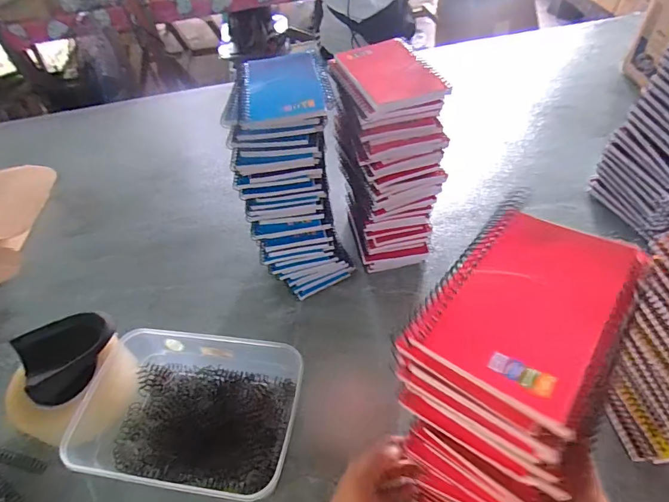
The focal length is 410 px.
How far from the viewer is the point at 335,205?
2.220ft

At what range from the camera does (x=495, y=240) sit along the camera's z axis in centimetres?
27.2

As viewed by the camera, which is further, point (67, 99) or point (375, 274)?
point (67, 99)

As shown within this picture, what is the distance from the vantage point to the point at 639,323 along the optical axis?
1.312 feet

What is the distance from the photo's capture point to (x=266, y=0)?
203.2 centimetres

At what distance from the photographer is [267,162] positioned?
459 millimetres

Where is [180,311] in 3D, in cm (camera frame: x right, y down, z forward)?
(-22.1, 8.6, 58.7)

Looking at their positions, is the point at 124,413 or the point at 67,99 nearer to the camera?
the point at 124,413

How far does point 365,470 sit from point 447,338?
0.176 m

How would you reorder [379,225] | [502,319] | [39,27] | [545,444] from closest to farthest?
[545,444] → [502,319] → [379,225] → [39,27]

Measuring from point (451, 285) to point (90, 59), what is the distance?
188.0 cm

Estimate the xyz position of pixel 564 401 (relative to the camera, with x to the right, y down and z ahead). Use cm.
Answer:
(10.8, 7.1, 19.3)

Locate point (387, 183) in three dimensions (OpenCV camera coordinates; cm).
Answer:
(6.3, -8.0, 48.8)

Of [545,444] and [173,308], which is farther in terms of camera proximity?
[173,308]

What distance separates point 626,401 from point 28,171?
3.322ft

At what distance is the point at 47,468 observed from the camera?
46.9 cm

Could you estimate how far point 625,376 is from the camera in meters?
0.426

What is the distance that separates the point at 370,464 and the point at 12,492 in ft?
1.397

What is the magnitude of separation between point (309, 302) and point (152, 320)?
0.219m

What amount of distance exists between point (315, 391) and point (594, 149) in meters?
0.687

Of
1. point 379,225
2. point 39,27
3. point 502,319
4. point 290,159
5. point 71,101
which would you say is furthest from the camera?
point 39,27

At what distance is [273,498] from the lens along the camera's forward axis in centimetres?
42.7

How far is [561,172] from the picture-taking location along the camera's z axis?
0.743m
